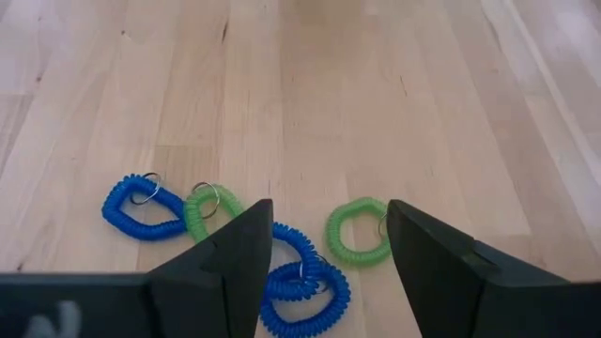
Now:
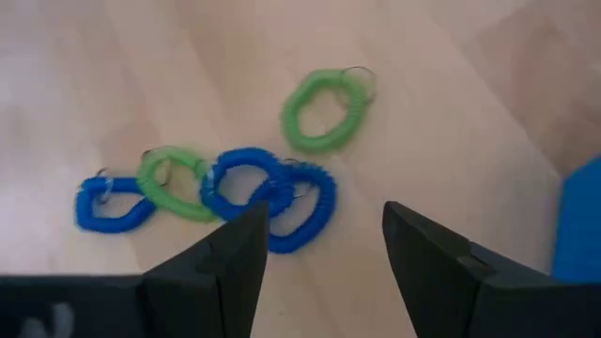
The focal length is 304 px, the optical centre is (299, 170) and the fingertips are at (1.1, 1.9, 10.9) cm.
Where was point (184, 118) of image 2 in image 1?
[248, 172]
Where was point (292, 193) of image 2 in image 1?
[315, 288]
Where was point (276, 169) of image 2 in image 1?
[309, 256]
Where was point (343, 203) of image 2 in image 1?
[347, 318]
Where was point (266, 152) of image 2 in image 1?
[306, 239]
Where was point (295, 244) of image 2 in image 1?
[296, 334]
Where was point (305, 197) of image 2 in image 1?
[319, 297]
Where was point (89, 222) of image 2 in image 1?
[114, 214]
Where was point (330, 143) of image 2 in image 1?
[356, 261]
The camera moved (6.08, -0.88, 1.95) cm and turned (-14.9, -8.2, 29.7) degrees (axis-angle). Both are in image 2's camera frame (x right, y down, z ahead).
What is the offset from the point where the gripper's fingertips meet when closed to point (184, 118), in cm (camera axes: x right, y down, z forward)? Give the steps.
In image 1: (248, 172)
Lens distortion: small
Corrected for the turn = (248, 172) rotated by (14.9, 8.2, -29.7) degrees = (277, 110)
Disparity in x = 277 − 184 = 93 px
Pixels from centre = 277 − 299 = -22 px
Depth = (focal length × move right − pixels from centre × move ahead) / disparity = (304 × 6.08 − (-22) × 1.95) / 93 = (1848.32 − (-42.9)) / 93 = 1891.22 / 93 = 20.3 cm
Right of the camera = (x − centre x) × depth / focal length = (184 − 299) × 20.3 / 304 = -7.7 cm
Down from the camera = (y − centre y) × depth / focal length = (118 − 170) × 20.3 / 304 = -3.5 cm
From the fingertips = (right, down, depth) − fingertips = (-7.7, -3.5, 20.3) − (1.1, 1.9, 10.9) = (-8.8, -5.4, 9.4) cm
Between the fingers? no
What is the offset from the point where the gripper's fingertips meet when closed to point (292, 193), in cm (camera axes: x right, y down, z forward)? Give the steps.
In image 1: (315, 288)
Lens distortion: small
Corrected for the turn = (315, 288) rotated by (14.9, 8.2, -29.7) degrees = (391, 176)
Disparity in x = 391 − 292 = 99 px
Pixels from centre = 391 − 299 = 92 px
Depth = (focal length × move right − pixels from centre × move ahead) / disparity = (304 × 6.08 − 92 × 1.95) / 99 = (1848.32 − 179.4) / 99 = 1668.92 / 99 = 16.9 cm
Right of the camera = (x − centre x) × depth / focal length = (292 − 299) × 16.9 / 304 = -0.4 cm
Down from the camera = (y − centre y) × depth / focal length = (193 − 170) × 16.9 / 304 = 1.3 cm
From the fingertips = (right, down, depth) − fingertips = (-0.4, 1.3, 16.9) − (1.1, 1.9, 10.9) = (-1.5, -0.6, 6.0) cm
Between the fingers? no
